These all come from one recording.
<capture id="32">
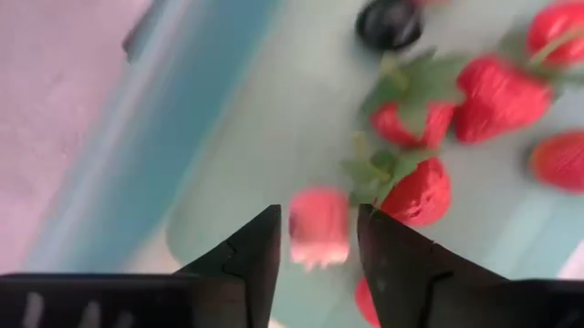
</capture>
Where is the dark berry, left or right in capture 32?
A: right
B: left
A: right
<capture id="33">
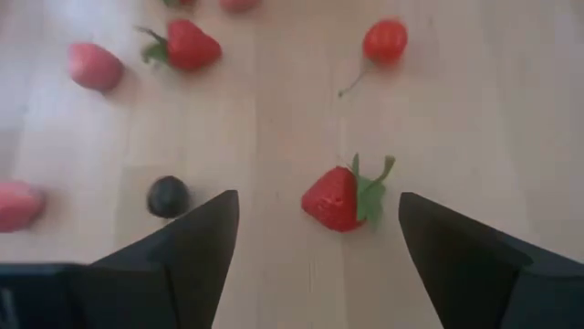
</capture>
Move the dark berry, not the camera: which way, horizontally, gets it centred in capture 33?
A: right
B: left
A: right
